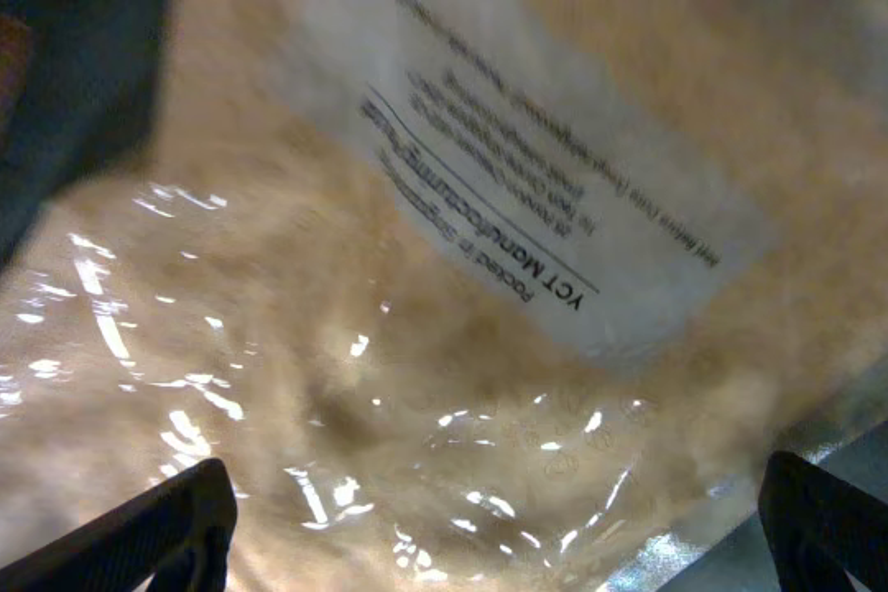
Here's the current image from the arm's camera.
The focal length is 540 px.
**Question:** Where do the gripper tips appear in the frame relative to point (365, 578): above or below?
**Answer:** The gripper tips appear above point (365, 578) in the frame.

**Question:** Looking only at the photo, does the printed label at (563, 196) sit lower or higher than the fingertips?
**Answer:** In the photo, the printed label at (563, 196) appears higher than the fingertips.

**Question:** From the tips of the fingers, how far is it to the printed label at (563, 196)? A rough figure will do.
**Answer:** Around 0.05 meters to the printed label at (563, 196).

